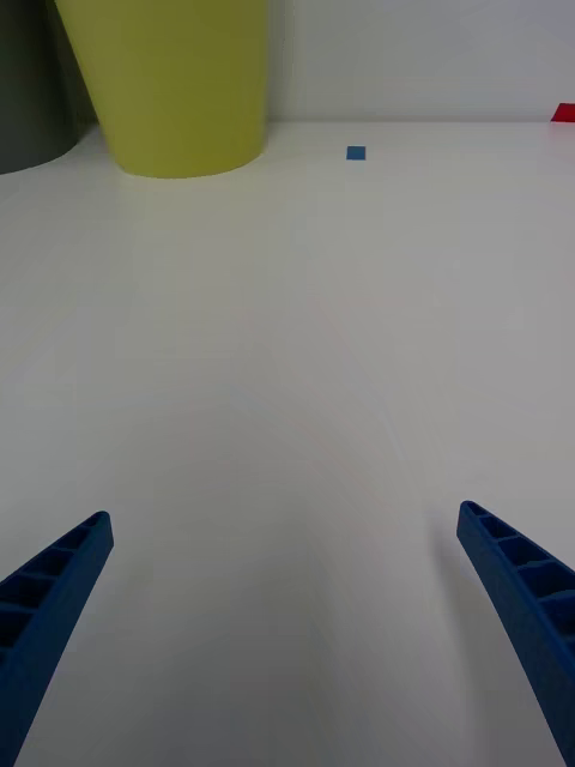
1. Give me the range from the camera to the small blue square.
around 47.5cm
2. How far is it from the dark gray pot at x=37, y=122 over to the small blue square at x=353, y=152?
around 31.0cm
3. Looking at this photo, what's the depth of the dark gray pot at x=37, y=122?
around 44.9cm
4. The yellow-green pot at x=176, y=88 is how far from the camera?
around 38.1cm
